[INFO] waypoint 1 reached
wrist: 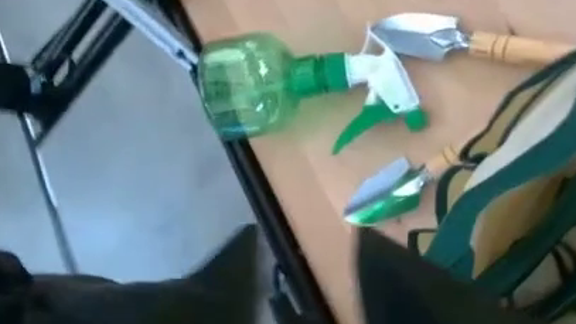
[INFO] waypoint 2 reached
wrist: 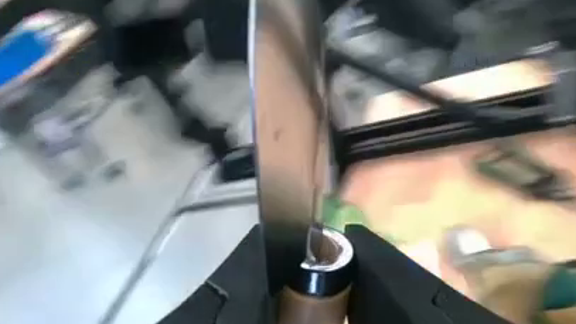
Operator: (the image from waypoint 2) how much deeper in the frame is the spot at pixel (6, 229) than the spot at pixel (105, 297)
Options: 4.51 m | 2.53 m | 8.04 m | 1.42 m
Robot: 1.42 m
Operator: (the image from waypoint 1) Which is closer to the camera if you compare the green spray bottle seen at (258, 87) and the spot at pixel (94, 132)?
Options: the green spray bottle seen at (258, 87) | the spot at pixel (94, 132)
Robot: the green spray bottle seen at (258, 87)
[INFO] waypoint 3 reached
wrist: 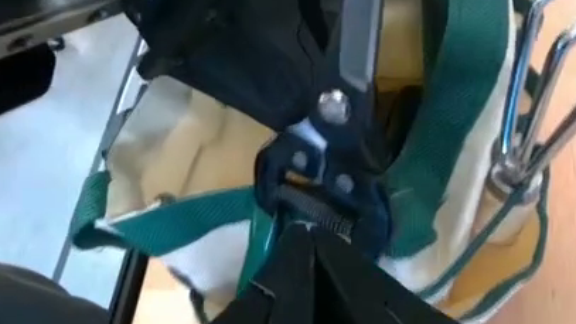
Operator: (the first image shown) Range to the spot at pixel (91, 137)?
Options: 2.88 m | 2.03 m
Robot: 2.03 m
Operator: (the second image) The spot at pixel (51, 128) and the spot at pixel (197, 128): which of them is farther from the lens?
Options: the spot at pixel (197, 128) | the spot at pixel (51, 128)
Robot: the spot at pixel (51, 128)
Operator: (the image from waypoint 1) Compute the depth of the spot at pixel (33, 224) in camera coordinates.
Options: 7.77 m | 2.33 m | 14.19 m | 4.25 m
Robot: 2.33 m
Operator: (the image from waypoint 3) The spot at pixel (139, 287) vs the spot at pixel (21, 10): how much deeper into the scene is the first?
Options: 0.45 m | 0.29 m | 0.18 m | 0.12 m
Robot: 0.29 m
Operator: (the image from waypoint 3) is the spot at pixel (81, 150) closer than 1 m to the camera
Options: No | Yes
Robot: No
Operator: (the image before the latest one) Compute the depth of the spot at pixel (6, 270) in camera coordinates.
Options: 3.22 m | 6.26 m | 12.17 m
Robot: 3.22 m
